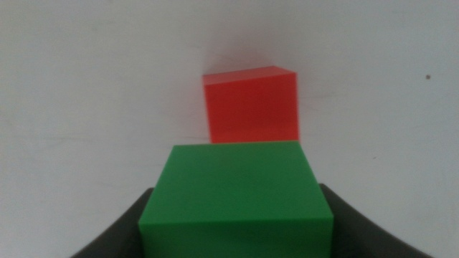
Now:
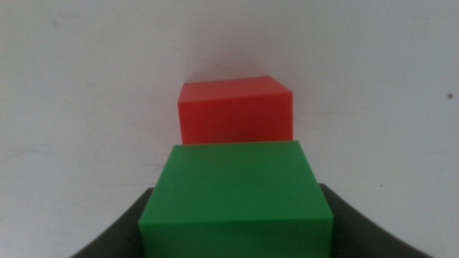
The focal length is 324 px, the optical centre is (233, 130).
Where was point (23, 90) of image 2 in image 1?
[65, 86]
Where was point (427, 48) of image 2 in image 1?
[405, 37]
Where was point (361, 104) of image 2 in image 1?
[353, 87]
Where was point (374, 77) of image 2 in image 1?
[362, 63]
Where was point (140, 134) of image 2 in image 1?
[166, 121]
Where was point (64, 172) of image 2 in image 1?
[101, 157]
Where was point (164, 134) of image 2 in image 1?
[186, 120]
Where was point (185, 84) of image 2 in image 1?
[203, 75]
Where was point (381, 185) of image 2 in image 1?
[375, 157]
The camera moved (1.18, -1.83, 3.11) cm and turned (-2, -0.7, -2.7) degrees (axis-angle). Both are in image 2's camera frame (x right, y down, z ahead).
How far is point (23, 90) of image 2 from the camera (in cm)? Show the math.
Match in image 1: (65, 86)
Lens distortion: small
Corrected for the turn = (65, 86) rotated by (2, 0.7, 2.7) degrees = (72, 67)
Disparity in x = 72 - 23 = 49 px
Pixels from centre = 72 - 233 = -161 px
Depth = (focal length · move right - pixels from centre · move ahead) / disparity = (324 · 1.18 - (-161) · 3.11) / 49 = (382.32 - (-500.71)) / 49 = 883.03 / 49 = 18.0 cm
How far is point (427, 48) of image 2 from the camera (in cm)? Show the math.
Match in image 1: (405, 37)
Lens distortion: small
Corrected for the turn = (405, 37) rotated by (2, 0.7, 2.7) degrees = (416, 32)
Disparity in y = 32 - 48 = -16 px
Pixels from centre = 32 - 130 = -98 px
Depth = (focal length · move down - pixels from centre · move ahead) / disparity = (324 · (-1.83) - (-98) · 3.11) / (-16) = (-592.92 - (-304.78)) / (-16) = -288.14 / (-16) = 18.0 cm
